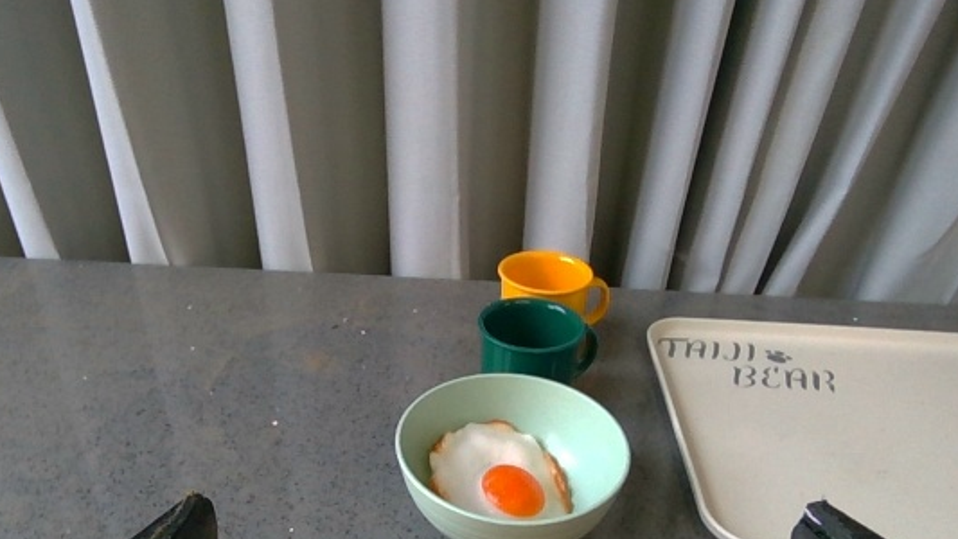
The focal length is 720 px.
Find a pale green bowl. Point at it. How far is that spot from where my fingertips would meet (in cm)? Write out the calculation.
Where the fingertips would meet: pixel (496, 521), depth ≈ 10.2 cm
Pale green bowl: pixel (576, 430), depth ≈ 43.7 cm
Ahead = object depth − fingertip depth = 43.7 − 10.2 = 33.5 cm
Right of the fingertips ≈ 7.7 cm
Down from the fingertips ≈ 1.5 cm
Straight-line distance = √(ahead² + right² + down²) = √(33.5² + 7.7² + 1.5²) = 34.4 cm
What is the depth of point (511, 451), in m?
0.435
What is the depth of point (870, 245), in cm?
67.0
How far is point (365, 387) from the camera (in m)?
0.541
